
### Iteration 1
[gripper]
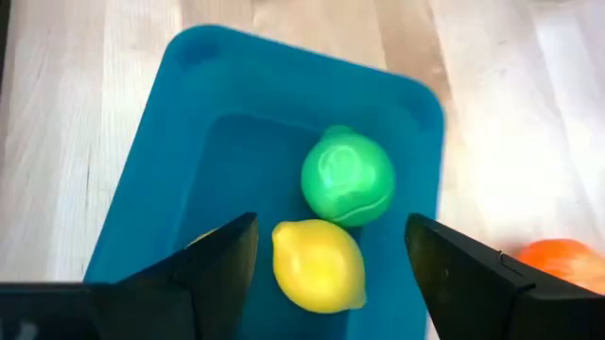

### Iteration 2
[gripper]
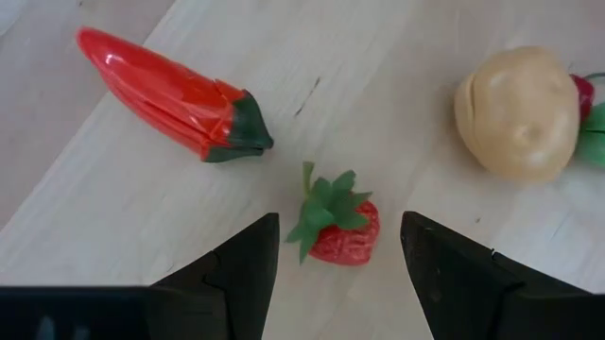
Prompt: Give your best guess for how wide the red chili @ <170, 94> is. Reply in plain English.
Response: roughly 0.025 meters

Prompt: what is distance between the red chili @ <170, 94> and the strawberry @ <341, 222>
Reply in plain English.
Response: Estimated: 0.075 meters.

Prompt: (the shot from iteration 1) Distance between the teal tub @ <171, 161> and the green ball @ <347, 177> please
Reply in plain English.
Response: Just about 0.085 meters.

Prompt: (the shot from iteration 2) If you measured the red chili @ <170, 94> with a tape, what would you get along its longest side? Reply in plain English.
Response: Roughly 0.065 meters.

